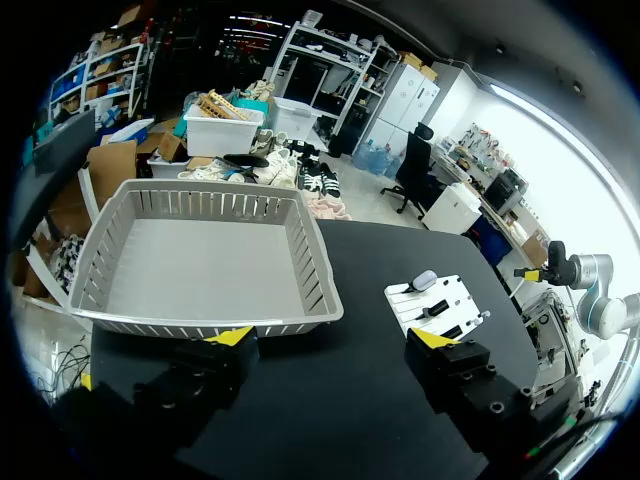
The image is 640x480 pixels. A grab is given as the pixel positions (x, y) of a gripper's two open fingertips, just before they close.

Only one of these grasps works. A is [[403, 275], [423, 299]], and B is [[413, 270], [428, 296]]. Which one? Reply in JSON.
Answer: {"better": "B", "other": "misses"}

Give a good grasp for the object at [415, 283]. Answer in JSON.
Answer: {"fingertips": [[416, 274], [427, 292]]}

